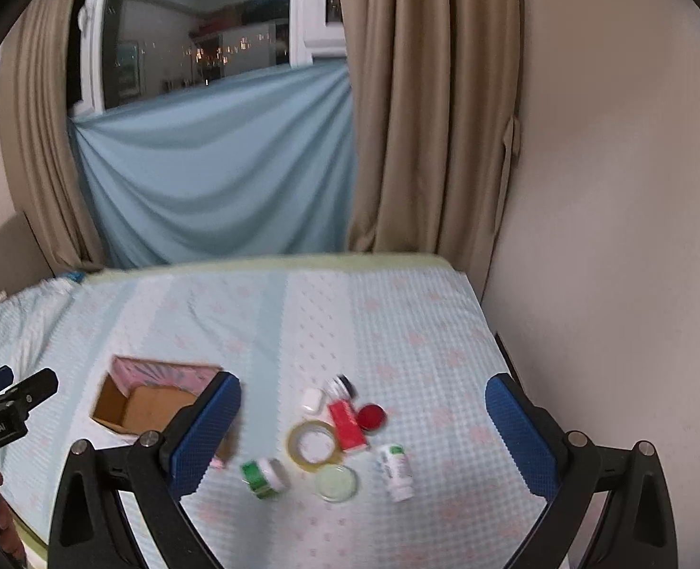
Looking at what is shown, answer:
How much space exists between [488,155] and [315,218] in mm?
670

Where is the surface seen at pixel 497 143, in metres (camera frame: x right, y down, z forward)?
(0.413, -0.403, 0.679)

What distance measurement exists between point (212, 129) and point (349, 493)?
112.1cm

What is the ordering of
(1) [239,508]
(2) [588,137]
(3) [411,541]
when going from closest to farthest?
(3) [411,541]
(1) [239,508]
(2) [588,137]

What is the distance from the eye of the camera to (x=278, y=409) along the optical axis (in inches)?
21.43

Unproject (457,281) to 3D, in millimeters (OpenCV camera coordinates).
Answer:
(324, -9, 839)

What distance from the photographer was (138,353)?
63.1 cm

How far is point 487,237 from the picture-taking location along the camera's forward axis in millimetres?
857

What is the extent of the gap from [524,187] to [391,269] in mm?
471

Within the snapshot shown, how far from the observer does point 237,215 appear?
107.1cm

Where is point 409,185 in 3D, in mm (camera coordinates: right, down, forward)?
(171, -288, 805)

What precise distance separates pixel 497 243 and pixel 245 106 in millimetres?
967

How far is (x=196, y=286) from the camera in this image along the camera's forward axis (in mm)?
836

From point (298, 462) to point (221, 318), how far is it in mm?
453

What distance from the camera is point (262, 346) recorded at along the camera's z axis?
66.9 centimetres

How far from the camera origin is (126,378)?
52.2 centimetres

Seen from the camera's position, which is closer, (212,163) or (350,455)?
(350,455)

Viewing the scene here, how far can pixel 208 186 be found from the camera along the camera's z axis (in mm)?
982

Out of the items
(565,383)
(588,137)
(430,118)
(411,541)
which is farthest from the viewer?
(430,118)

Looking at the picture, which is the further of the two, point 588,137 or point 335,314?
point 335,314

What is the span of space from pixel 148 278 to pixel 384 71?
100.2 centimetres

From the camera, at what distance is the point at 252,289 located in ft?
2.684

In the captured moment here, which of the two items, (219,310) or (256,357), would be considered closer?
(256,357)
